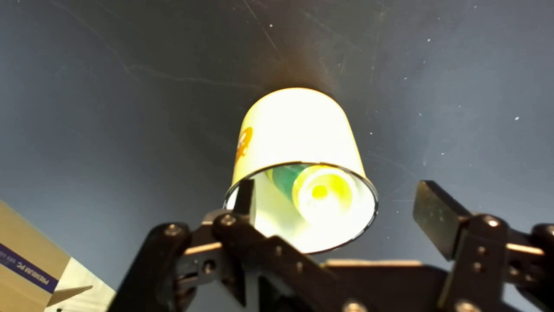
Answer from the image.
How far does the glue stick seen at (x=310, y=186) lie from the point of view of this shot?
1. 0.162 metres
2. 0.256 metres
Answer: 1.
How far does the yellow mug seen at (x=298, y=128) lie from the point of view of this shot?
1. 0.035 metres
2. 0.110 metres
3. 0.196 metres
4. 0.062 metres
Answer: 3.
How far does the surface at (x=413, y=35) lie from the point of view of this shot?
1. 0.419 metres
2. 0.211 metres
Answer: 2.
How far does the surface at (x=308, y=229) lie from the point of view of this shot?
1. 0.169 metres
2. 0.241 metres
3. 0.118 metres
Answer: 2.
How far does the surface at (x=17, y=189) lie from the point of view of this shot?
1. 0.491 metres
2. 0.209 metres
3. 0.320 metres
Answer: 3.
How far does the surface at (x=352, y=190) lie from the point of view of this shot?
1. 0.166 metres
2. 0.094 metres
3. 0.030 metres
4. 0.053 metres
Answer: 1.
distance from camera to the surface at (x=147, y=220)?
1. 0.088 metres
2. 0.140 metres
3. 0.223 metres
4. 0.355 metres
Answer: 4.
